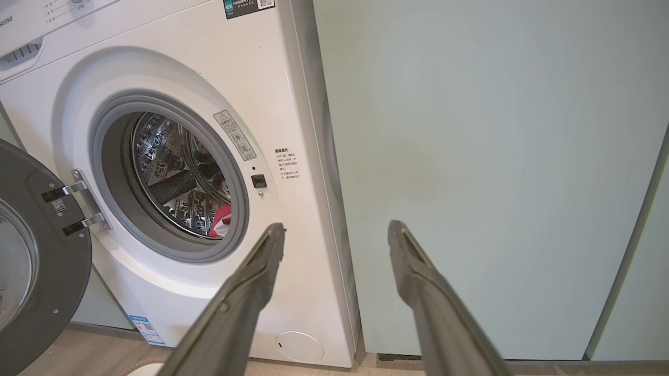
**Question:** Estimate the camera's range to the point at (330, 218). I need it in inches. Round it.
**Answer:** 16 inches

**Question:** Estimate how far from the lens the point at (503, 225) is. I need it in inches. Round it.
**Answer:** 15 inches

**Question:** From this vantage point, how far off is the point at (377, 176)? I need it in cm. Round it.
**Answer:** 37 centimeters

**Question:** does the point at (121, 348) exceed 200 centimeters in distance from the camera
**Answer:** no

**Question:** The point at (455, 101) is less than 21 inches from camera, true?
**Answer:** yes

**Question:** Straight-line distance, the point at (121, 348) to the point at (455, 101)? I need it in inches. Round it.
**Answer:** 43 inches

